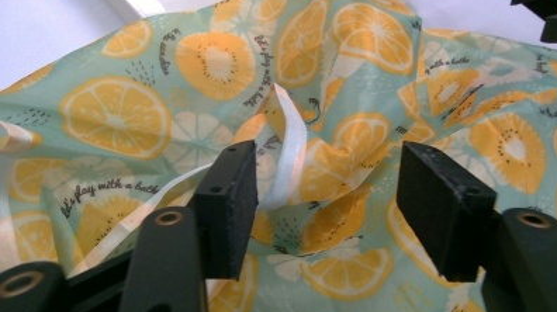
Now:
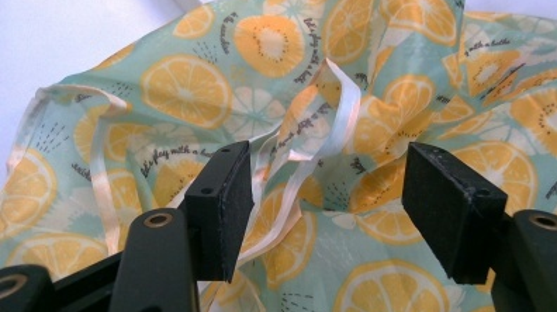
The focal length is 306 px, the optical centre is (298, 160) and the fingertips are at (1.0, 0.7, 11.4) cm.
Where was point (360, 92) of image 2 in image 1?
[307, 134]
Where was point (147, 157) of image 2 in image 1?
[67, 194]
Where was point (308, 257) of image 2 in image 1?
out of view
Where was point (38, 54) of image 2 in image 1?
out of view
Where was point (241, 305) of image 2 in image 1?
out of view
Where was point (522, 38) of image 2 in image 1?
[480, 57]
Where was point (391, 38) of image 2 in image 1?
[342, 68]
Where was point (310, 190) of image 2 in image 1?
[259, 226]
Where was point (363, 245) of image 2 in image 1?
[308, 301]
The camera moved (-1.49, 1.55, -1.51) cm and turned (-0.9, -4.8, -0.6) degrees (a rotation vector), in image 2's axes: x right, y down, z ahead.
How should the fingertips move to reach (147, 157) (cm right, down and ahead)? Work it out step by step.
Match in image 1: (67, 194)
Lens distortion: small
Without the rotation = (67, 194) rotated by (0.9, 4.8, 0.6) degrees = (105, 185)
Disparity in x = 105 − 147 = -42 px
Pixels from centre = 105 − 298 = -193 px
Depth = (focal length × move right − pixels from centre × move ahead) ÷ disparity = (306 × (-1.49) − (-193) × (-1.51)) ÷ (-42) = (-455.94 − 291.43) ÷ (-42) = -747.37 ÷ (-42) = 17.8 cm
Right of the camera = (x − centre x) × depth ÷ focal length = (147 − 298) × 17.8 ÷ 306 = -8.8 cm
Down from the camera = (y − centre y) × depth ÷ focal length = (157 − 160) × 17.8 ÷ 306 = -0.2 cm
Offset = (right, down, depth) − fingertips = (-8.8, -0.2, 17.8) − (1.0, 0.7, 11.4) = (-9.8, -0.9, 6.4) cm
Would closing now pinch that exact spot? no
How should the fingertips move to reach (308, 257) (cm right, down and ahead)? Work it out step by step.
Match in image 1: out of view, so can't triangulate
Depth by eye ≈ 13.5 cm
Right of the camera = (x − centre x) × depth ÷ focal length = (308 − 298) × 13.5 ÷ 306 = 0.4 cm
Down from the camera = (y − centre y) × depth ÷ focal length = (257 − 160) × 13.5 ÷ 306 = 4.3 cm
Offset = (right, down, depth) − fingertips = (0.4, 4.3, 13.5) − (1.0, 0.7, 11.4) = (-0.6, 3.6, 2.1) cm
Would closing now pinch that exact spot? no
